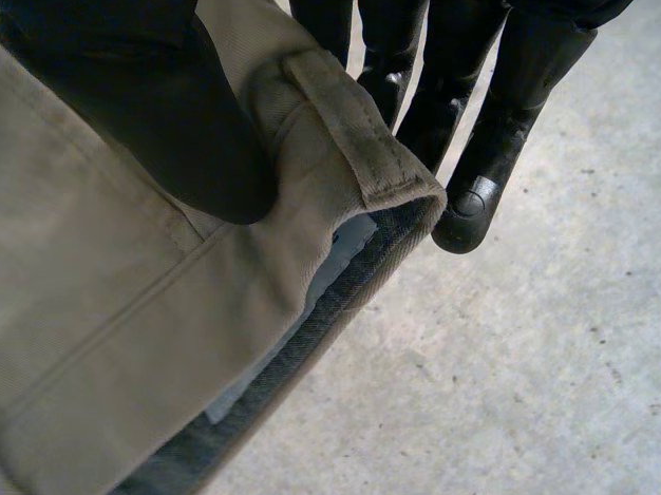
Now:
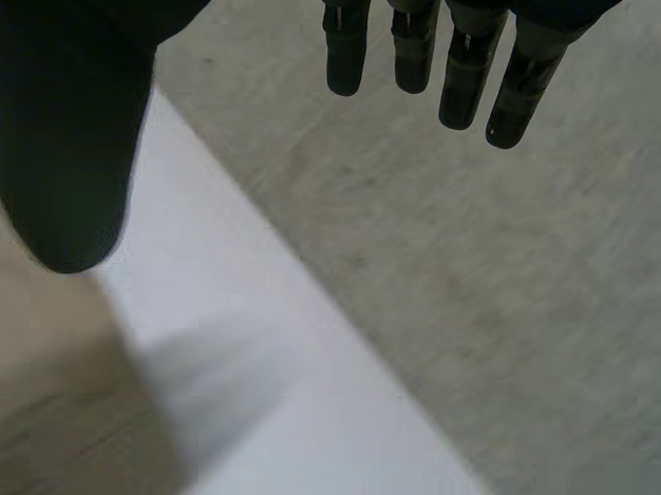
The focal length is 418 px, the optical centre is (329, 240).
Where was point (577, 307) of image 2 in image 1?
out of view
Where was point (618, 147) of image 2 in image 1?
[365, 423]
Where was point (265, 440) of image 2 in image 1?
out of view
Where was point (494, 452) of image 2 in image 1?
out of view
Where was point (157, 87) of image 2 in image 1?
[4, 330]
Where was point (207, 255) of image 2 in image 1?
out of view
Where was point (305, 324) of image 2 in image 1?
out of view
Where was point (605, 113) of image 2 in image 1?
[356, 397]
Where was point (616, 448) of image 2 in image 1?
out of view
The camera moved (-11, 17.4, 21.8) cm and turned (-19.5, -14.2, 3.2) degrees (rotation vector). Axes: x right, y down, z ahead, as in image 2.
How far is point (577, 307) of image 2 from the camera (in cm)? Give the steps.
Match in image 1: out of view, so can't triangulate
Depth by eye: about 54.0 cm
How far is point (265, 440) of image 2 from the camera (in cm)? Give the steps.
Match in image 1: out of view, so can't triangulate
Depth by eye: about 31.7 cm
